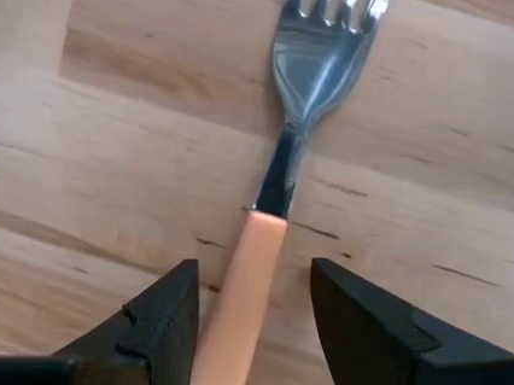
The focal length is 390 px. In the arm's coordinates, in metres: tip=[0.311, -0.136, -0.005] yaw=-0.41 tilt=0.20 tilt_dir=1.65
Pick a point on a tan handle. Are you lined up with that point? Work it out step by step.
Tan handle: pixel (228, 339)
Where the gripper would land: (260, 273)
Offset right in the image ≈ -0.009 m
Offset up in the image ≈ -0.018 m
Image right, in the arm's axes = (cos(yaw), sin(yaw)) = (cos(-0.41), sin(-0.41)) = (0.917, -0.399)
Image up, in the arm's axes = (-sin(yaw), cos(yaw)) = (0.399, 0.917)
Move = offset right × image right + offset up × image up = -0.009 × (0.917, -0.399) + (-0.018) × (0.399, 0.917) = (-0.015, -0.013) m
New position = tip + move = (0.311, -0.136) + (-0.015, -0.013) = (0.296, -0.149) m
Length of the move = √((-0.015)² + (-0.013)²) = 0.01985 m
Lined up (within 0.02 m)? 0.01985 < 0.02, so yes
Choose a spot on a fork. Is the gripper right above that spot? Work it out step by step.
Fork: pixel (321, 45)
Where the gripper would land: (260, 273)
Offset right in the image ≈ 0.014 m
Offset up in the image ≈ 0.060 m
Image right, in the arm's axes = (cos(yaw), sin(yaw)) = (cos(-0.41), sin(-0.41)) = (0.917, -0.399)
Image up, in the arm's axes = (-sin(yaw), cos(yaw)) = (0.399, 0.917)
Move = offset right × image right + offset up × image up = 0.014 × (0.917, -0.399) + 0.060 × (0.399, 0.917) = (0.037, 0.049) m
New position = tip + move = (0.311, -0.136) + (0.037, 0.049) = (0.348, -0.087) m
Length of the move = √(0.037² + 0.049²) = 0.061 m
Lined up (within 0.02 m)? 0.061 ≥ 0.02, so no
